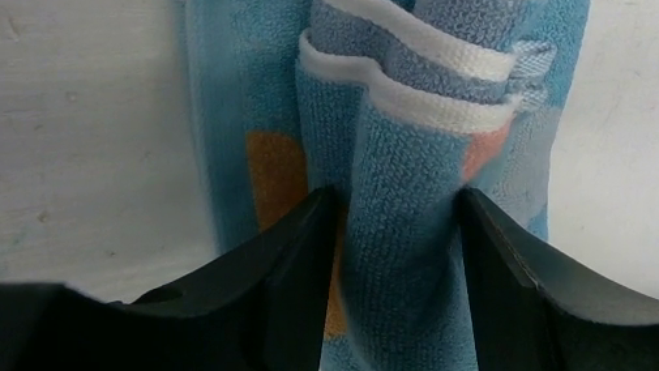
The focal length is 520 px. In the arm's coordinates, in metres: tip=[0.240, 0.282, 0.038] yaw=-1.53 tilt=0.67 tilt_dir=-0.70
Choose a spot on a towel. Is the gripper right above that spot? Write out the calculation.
Towel: at (393, 69)
Going straight down, the gripper lands at: (397, 201)
Error right in the image ≈ -0.006 m
Error up in the image ≈ 0.043 m
Image right, in the arm's axes = (cos(yaw), sin(yaw)) = (cos(-1.53), sin(-1.53)) = (0.041, -0.999)
Image up, in the arm's axes = (-sin(yaw), cos(yaw)) = (0.999, 0.041)
Move = error right * image right + error up * image up = -0.006 * (0.041, -0.999) + 0.043 * (0.999, 0.041) = (0.043, 0.008) m
Goal = tip + move = (0.240, 0.282) + (0.043, 0.008) = (0.283, 0.290) m
Length of the move = sqrt(0.043^2 + 0.008^2) = 0.044 m
Lined up (within 0.02 m)? 0.044 >= 0.02, so no
